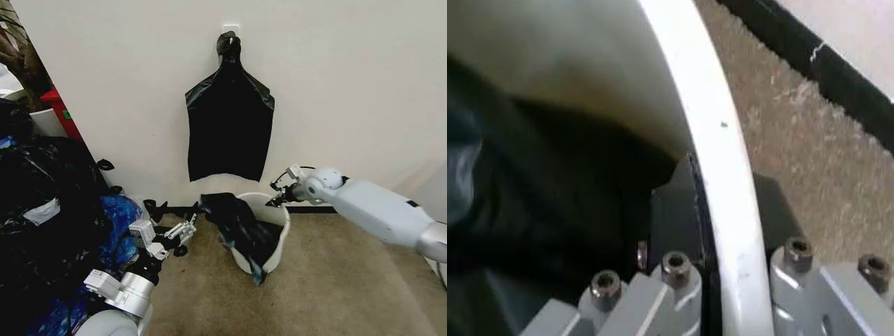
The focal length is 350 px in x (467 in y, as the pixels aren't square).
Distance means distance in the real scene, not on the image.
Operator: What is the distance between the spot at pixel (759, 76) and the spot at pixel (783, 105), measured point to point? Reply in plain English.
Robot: About 3.5 cm apart.
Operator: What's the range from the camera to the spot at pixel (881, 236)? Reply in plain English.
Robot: I'd say 35.3 cm.
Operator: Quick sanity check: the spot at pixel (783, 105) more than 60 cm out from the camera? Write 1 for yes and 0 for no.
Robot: 0
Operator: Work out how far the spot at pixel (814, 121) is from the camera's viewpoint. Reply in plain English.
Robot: It's 36.1 cm away.
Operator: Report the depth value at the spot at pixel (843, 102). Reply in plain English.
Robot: I'd estimate 34.4 cm.
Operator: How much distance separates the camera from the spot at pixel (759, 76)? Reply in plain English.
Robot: About 37.2 cm.
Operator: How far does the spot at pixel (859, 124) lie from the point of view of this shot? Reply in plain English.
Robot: Estimated at 34.9 cm.
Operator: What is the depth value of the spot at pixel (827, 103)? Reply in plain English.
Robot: Maybe 36.2 cm.
